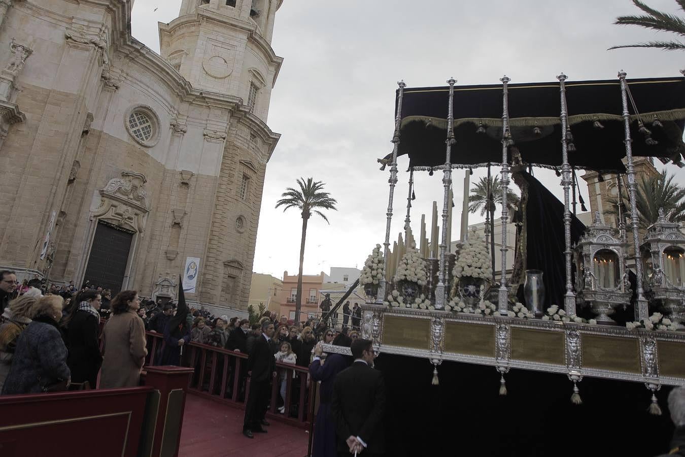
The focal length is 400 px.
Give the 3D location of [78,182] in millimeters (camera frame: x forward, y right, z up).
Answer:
(18297, -12100, 2131)

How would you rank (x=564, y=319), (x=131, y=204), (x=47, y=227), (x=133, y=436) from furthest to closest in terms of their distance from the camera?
(x=131, y=204) > (x=47, y=227) > (x=564, y=319) > (x=133, y=436)

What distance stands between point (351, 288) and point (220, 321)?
4127mm

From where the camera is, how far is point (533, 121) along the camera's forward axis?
22.4ft

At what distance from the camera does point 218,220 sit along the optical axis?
80.0 ft

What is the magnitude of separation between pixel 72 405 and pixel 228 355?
5372mm

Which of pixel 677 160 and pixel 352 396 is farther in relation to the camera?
pixel 677 160

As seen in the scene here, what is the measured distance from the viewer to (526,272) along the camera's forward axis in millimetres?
6793

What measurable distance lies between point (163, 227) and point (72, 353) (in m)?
18.8

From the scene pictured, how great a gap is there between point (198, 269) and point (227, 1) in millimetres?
20821

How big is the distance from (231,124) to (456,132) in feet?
67.8

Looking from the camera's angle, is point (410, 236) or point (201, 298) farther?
point (201, 298)

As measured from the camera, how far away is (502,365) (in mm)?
5410

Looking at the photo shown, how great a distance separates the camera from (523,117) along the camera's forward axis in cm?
701

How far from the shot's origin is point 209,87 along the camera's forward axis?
1032 inches

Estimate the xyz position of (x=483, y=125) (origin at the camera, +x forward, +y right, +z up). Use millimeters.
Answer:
(7230, 2554, 1864)

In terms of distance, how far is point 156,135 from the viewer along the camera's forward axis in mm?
22328

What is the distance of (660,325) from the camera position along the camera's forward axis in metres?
5.36

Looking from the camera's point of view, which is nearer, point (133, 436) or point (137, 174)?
point (133, 436)

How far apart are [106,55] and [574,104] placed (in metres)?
19.3

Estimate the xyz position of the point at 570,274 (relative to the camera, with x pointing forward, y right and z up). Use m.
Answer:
(5.87, 3.35, -0.68)

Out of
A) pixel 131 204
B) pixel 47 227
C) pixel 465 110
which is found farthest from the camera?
pixel 131 204

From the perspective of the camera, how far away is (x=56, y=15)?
53.2ft
